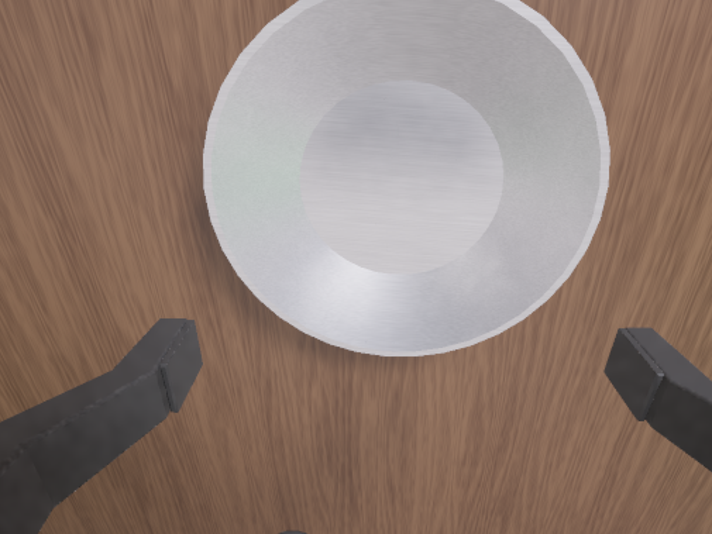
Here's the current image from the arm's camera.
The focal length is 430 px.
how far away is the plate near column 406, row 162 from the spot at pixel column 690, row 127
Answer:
10.8 centimetres
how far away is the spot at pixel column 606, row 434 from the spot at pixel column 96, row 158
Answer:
29.2 centimetres
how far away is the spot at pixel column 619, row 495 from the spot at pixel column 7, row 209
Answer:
36.6 centimetres
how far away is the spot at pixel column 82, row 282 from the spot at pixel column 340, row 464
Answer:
17.7 centimetres
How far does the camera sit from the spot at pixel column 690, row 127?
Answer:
15.7 centimetres
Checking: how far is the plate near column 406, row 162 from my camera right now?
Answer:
16.9 centimetres
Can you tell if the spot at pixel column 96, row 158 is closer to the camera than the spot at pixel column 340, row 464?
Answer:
Yes
